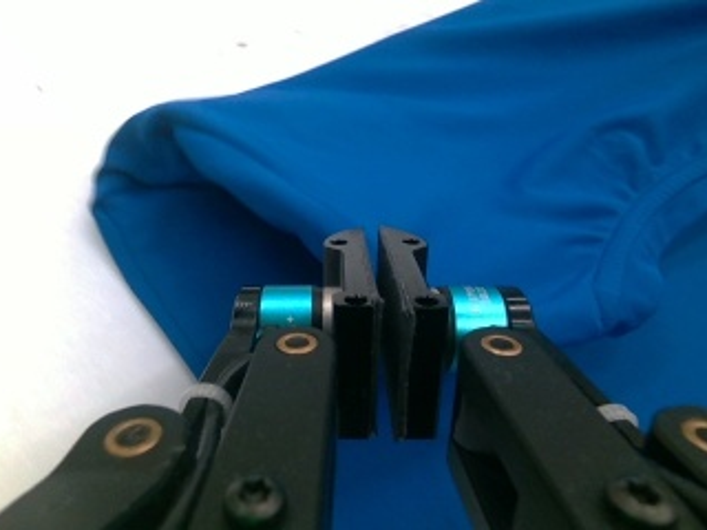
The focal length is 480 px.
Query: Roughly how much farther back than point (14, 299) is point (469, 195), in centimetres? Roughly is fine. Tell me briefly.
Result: Something like 4 cm.
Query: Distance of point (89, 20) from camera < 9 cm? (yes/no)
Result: no
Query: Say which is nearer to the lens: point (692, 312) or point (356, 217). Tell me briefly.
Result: Point (356, 217) sits closer.
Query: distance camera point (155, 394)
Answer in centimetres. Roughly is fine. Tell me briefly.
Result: 14 cm, roughly.
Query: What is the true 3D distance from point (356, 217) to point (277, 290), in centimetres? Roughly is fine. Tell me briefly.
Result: Roughly 8 cm.
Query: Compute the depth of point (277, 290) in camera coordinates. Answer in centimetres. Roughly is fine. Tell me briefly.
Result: I'd estimate 9 cm.
